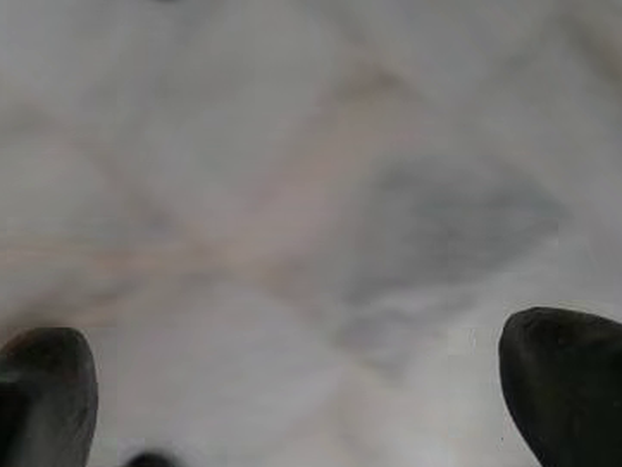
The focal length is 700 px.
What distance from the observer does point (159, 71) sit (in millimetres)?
792

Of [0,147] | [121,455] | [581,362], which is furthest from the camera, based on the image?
[0,147]

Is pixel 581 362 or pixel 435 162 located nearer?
pixel 581 362

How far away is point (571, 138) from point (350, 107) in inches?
9.74

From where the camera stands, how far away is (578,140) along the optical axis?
827mm

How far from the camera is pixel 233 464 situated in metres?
0.651

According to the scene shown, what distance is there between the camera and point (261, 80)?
0.803m

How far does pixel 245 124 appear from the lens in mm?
784

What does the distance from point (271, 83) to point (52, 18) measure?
264mm

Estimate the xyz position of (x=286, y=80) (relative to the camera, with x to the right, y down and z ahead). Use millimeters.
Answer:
(-29, -171, 806)

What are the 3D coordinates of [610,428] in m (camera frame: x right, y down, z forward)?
(0.032, 0.021, 0.078)

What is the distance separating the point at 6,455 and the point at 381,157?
0.741m

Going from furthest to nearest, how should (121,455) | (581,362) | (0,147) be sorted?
(0,147) → (121,455) → (581,362)

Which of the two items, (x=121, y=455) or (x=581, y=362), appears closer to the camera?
(x=581, y=362)

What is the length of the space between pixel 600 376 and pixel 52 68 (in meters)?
0.800

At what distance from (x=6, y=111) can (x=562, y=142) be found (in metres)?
0.622

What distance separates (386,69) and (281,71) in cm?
11.9

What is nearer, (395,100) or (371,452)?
(371,452)

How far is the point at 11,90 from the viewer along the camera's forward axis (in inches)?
30.38

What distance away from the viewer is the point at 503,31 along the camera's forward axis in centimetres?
85.0

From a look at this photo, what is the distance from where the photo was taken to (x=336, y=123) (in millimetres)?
796

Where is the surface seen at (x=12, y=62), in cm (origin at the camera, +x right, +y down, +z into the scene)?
(-33.9, -19.5, 77.9)

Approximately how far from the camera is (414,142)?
799 millimetres
